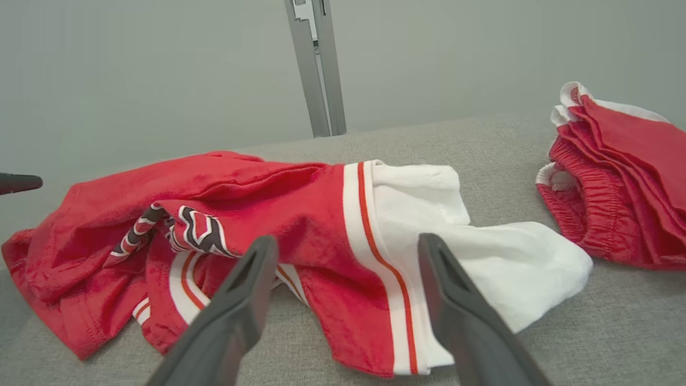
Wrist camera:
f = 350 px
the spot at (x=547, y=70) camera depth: 0.70m
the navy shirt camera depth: not in frame
